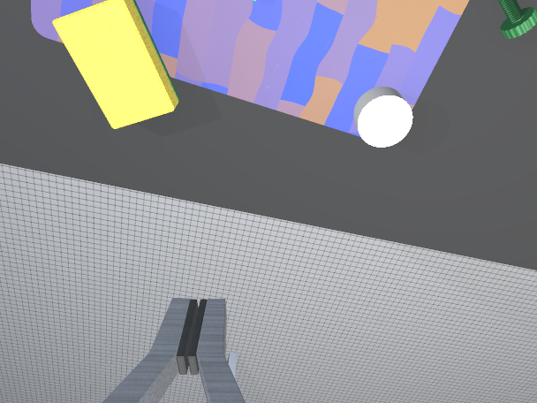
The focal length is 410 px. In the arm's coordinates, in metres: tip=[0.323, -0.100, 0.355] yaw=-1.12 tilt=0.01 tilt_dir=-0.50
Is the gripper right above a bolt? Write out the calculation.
Bolt: at (517, 19)
Where the gripper would land: (250, 68)
Offset right in the image ≈ 0.235 m
Offset up in the image ≈ 0.053 m
Image right, in the arm's axes = (cos(yaw), sin(yaw)) = (cos(-1.12), sin(-1.12)) = (0.436, -0.900)
Image up, in the arm's axes = (-sin(yaw), cos(yaw)) = (0.900, 0.436)
Move = offset right · image right + offset up · image up = 0.235 · (0.436, -0.900) + 0.053 · (0.900, 0.436) = (0.150, -0.188) m
Target = tip + move = (0.323, -0.100) + (0.150, -0.188) = (0.473, -0.288) m
Length of the move = √(0.150² + (-0.188)²) = 0.241 m
Lined up (within 0.02 m)? 0.241 ≥ 0.02, so no
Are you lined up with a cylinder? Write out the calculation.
Cylinder: at (382, 117)
Where the gripper would land: (250, 68)
Offset right in the image ≈ 0.130 m
Offset up in the image ≈ -0.035 m
Image right, in the arm's axes = (cos(yaw), sin(yaw)) = (cos(-1.12), sin(-1.12)) = (0.436, -0.900)
Image up, in the arm's axes = (-sin(yaw), cos(yaw)) = (0.900, 0.436)
Move = offset right · image right + offset up · image up = 0.130 · (0.436, -0.900) + (-0.035) · (0.900, 0.436) = (0.025, -0.132) m
Target = tip + move = (0.323, -0.100) + (0.025, -0.132) = (0.348, -0.232) m
Length of the move = √(0.025² + (-0.132)²) = 0.134 m
Lined up (within 0.02 m)? 0.134 ≥ 0.02, so no
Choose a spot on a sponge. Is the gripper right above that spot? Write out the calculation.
Sponge: at (118, 61)
Where the gripper would land: (250, 68)
Offset right in the image ≈ -0.114 m
Offset up in the image ≈ 0.012 m
Image right, in the arm's axes = (cos(yaw), sin(yaw)) = (cos(-1.12), sin(-1.12)) = (0.436, -0.900)
Image up, in the arm's axes = (-sin(yaw), cos(yaw)) = (0.900, 0.436)
Move = offset right · image right + offset up · image up = -0.114 · (0.436, -0.900) + 0.012 · (0.900, 0.436) = (-0.039, 0.108) m
Target = tip + move = (0.323, -0.100) + (-0.039, 0.108) = (0.284, 0.008) m
Length of the move = √((-0.039)² + 0.108²) = 0.115 m
Lined up (within 0.02 m)? 0.115 ≥ 0.02, so no
